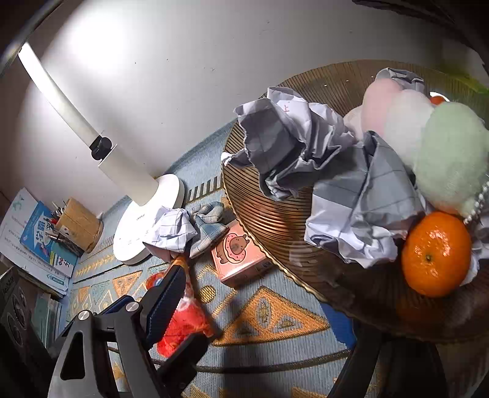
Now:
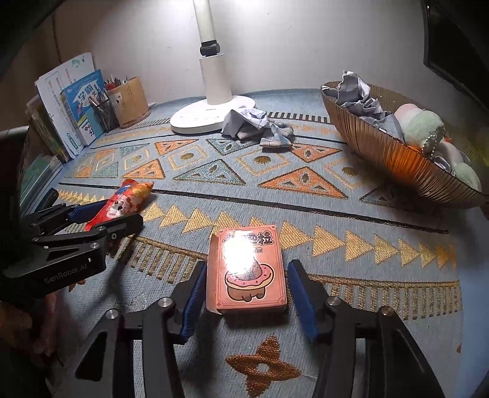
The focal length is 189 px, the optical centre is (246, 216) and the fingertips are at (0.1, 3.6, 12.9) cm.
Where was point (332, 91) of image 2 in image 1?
[240, 156]
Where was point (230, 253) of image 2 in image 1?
out of view
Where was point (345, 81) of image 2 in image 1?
[252, 131]
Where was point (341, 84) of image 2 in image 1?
[247, 140]
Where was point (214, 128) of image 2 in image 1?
[147, 252]
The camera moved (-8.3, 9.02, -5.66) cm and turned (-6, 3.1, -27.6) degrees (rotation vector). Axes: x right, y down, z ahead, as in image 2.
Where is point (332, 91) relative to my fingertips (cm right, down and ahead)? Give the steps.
In image 1: (240, 156)
Lens distortion: too large to triangulate
Depth by eye ≈ 16.1 cm
Right of the camera ≈ 9.7 cm
Down from the camera ≈ -14.2 cm
From the fingertips = (right, down, depth) − fingertips = (9.7, -14.2, 16.1) − (0.1, 3.6, 12.9) = (9.6, -17.8, 3.2) cm
Between the fingers? no
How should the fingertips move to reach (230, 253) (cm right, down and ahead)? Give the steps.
In image 1: out of view, so can't triangulate
Depth by eye ≈ 11.5 cm
Right of the camera = (x − centre x) × depth / focal length = (230 − 246) × 11.5 / 189 = -1.0 cm
Down from the camera = (y − centre y) × depth / focal length = (253 − 216) × 11.5 / 189 = 2.3 cm
From the fingertips = (right, down, depth) − fingertips = (-1.0, 2.3, 11.5) − (0.1, 3.6, 12.9) = (-1.1, -1.3, -1.4) cm
Between the fingers? maybe
